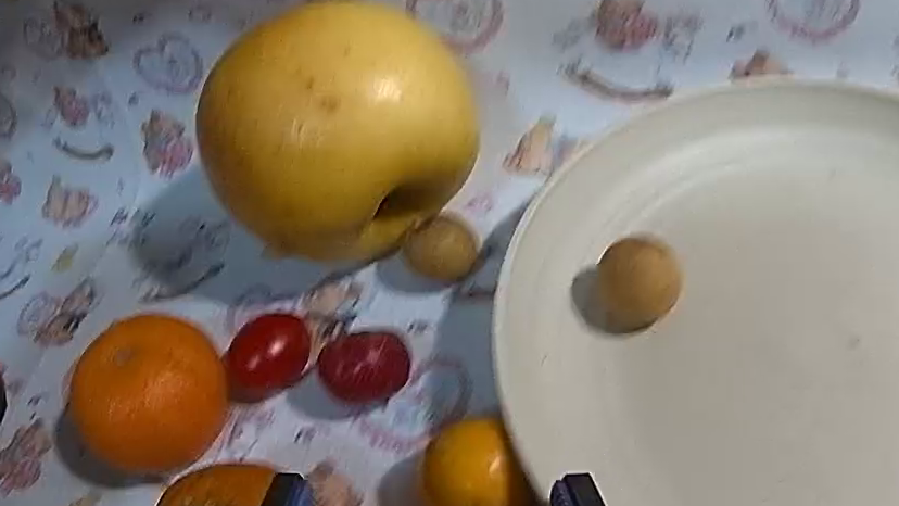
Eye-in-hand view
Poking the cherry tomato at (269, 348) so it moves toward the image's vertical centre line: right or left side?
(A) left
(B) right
A
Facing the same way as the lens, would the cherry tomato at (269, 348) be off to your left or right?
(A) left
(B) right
A
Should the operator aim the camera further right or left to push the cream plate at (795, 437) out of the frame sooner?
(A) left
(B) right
A
